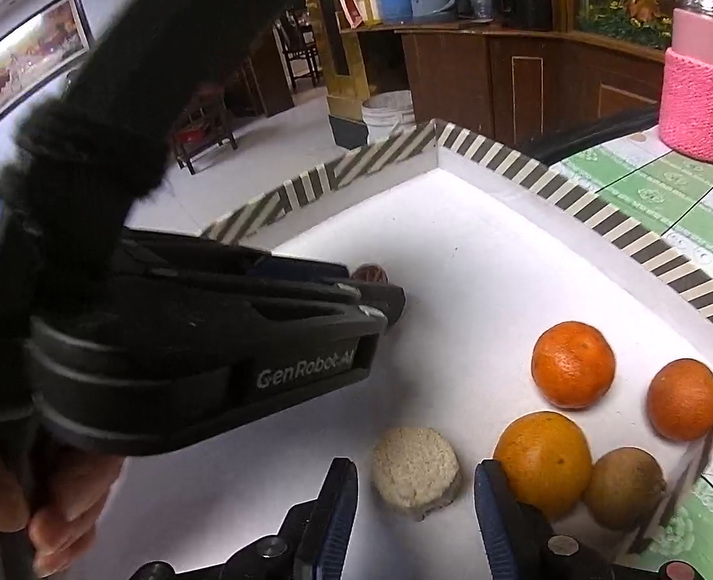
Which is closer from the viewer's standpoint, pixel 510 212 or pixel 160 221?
pixel 510 212

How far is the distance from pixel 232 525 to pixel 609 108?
1394 millimetres

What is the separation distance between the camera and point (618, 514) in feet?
0.29

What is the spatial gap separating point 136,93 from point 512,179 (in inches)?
7.89

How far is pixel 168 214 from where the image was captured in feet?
7.85

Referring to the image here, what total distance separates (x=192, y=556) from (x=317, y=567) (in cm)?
9.3

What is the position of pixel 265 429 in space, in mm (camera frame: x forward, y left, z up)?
(155, 38, -55)

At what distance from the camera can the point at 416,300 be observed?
0.19m

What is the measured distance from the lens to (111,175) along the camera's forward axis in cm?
5.4

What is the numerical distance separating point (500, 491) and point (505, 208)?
17.3 cm

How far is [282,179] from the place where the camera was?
2.24 meters

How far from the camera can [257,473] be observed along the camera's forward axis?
142 mm

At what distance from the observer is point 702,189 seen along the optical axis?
23.2 centimetres

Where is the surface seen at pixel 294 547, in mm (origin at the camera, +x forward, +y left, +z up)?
(72, 15, -53)

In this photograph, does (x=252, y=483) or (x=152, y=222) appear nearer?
(x=252, y=483)

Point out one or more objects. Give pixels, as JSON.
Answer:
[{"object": "framed painting", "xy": [18, 71]}]

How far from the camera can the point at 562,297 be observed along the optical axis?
17.0 centimetres

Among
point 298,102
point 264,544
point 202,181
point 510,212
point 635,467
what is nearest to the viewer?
point 264,544
